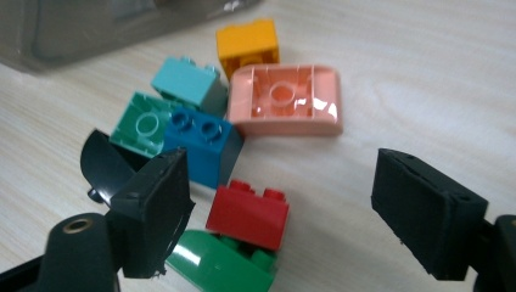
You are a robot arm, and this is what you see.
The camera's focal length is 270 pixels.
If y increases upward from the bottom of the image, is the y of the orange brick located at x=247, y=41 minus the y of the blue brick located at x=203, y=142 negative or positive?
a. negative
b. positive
b.

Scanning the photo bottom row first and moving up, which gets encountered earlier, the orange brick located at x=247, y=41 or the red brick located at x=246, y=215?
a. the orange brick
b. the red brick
b.

